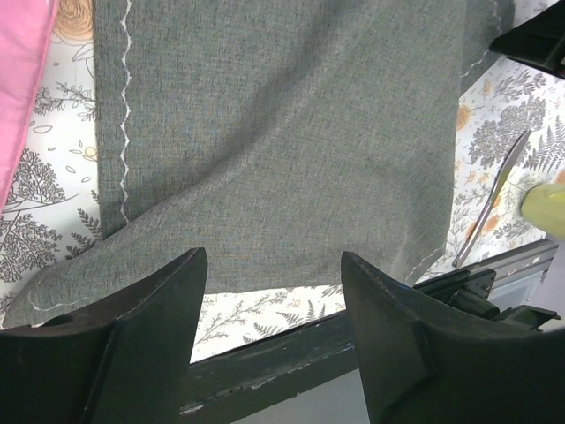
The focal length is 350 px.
<question>Tell me which of the silver knife seen at (490, 208) and the cloth seen at (282, 132) is more distant from the lens.</question>
<answer>silver knife</answer>
<question>Distance from camera: which is greater, the spot at pixel (188, 97) or the spot at pixel (393, 201)?</question>
<answer>spot at pixel (393, 201)</answer>
<question>Distance between the spot at pixel (17, 109) and the cloth seen at (282, 132) please
Use cm. Number only.</question>
<answer>19.7</answer>
<question>How far does the camera sit from the spot at pixel (17, 109), in cm? Number only.</question>
<answer>20.9</answer>
<question>For this image, is the camera closer to the spot at pixel (234, 56) or not, when compared with the spot at pixel (278, 311)?</question>
<answer>yep</answer>
<question>Estimate how far the spot at pixel (188, 97) lies from the silver knife seen at (490, 208) in the physical scene. Use cm. Number only.</question>
<answer>47.9</answer>
<question>What's the z-distance of the spot at pixel (492, 71) from the camera, in cm? Number only.</question>
<answer>40.9</answer>
